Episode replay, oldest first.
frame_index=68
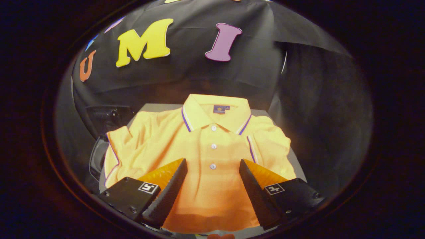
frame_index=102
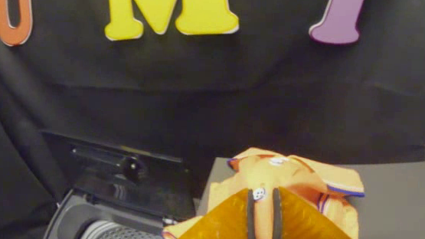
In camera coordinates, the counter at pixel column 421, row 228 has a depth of 20 centimetres.
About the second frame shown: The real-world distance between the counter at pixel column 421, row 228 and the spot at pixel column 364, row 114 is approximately 46 centimetres.
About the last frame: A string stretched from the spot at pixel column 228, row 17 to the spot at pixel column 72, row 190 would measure 65 centimetres.
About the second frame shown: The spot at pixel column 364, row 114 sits 59 centimetres from the camera.
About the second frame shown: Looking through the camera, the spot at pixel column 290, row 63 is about 56 centimetres away.
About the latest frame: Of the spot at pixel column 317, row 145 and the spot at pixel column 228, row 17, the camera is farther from the spot at pixel column 317, row 145.
